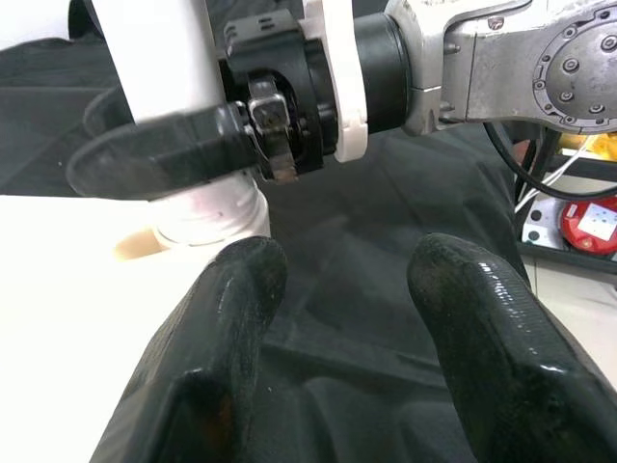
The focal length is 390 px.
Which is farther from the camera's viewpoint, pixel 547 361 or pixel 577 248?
pixel 577 248

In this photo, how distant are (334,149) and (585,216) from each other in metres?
0.971

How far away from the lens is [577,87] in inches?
5.86

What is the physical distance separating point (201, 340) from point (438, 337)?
5.1 cm

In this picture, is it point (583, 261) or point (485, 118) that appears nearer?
point (485, 118)

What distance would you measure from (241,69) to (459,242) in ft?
0.306

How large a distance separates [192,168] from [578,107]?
0.150 m

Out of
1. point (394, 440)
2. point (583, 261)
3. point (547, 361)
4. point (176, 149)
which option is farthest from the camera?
point (583, 261)

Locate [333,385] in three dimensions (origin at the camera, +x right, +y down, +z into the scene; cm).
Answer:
(1.2, 8.1, 20.7)

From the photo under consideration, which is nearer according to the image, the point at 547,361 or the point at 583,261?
the point at 547,361

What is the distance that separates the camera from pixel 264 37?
133 mm

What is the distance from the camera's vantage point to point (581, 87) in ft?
0.487

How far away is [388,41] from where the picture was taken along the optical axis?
0.145 meters

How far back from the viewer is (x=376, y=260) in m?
0.259

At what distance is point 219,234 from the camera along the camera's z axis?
0.174 meters

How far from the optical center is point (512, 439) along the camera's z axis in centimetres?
6.0

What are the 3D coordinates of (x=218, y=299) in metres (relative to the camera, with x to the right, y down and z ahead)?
(-0.016, 0.011, 0.066)

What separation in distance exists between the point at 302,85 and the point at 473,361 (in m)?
0.105

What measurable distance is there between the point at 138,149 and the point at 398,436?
0.173m

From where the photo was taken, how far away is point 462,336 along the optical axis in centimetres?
7.3

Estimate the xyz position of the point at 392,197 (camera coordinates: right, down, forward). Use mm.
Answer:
(62, -26, 298)

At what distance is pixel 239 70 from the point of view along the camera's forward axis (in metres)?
0.133

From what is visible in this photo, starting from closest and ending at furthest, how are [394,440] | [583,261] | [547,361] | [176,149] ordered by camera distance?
[547,361]
[176,149]
[394,440]
[583,261]
